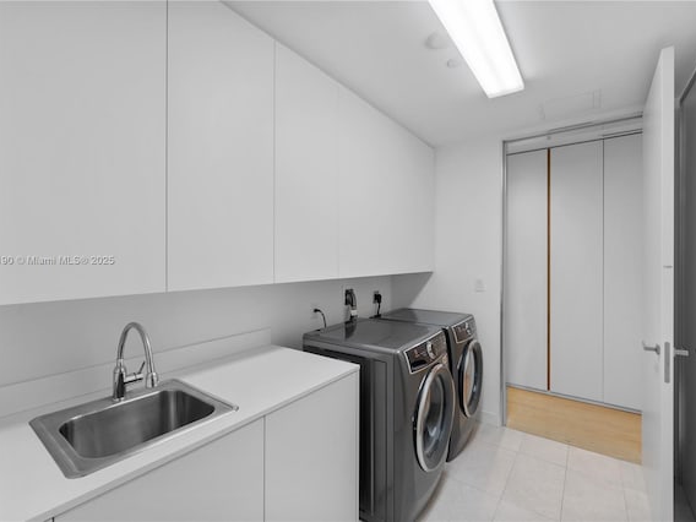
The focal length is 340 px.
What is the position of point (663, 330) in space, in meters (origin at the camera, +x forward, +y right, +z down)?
(1.44, 1.34, 0.29)

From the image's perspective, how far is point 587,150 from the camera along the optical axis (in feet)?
9.61

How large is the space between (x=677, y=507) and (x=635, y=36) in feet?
7.85

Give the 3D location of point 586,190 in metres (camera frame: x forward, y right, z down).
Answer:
(2.96, 2.08, -0.61)

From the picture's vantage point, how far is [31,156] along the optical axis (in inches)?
34.7

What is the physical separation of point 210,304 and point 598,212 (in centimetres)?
316

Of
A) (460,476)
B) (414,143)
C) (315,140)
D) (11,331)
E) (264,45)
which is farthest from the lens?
(414,143)

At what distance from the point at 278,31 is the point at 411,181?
1.43 metres

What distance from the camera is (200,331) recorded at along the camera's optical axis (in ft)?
5.29

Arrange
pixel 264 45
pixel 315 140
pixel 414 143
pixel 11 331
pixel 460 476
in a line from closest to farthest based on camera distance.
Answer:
pixel 11 331 → pixel 264 45 → pixel 315 140 → pixel 460 476 → pixel 414 143

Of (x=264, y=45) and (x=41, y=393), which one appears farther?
(x=264, y=45)

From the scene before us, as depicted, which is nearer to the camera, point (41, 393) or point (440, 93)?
point (41, 393)

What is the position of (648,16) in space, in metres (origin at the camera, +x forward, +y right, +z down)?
(1.38, 1.22, -0.99)

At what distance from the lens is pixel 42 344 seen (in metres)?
1.17

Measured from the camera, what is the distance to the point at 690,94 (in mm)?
1841

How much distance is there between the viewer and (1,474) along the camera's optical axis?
2.67ft

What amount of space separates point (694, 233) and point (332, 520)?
90.0 inches

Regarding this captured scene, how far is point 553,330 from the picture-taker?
3.14 metres

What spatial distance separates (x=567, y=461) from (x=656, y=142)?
78.3 inches

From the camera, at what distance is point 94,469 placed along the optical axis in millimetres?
824

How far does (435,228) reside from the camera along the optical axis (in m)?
3.00

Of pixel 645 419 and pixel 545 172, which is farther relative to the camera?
pixel 545 172

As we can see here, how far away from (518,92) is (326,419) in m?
2.06
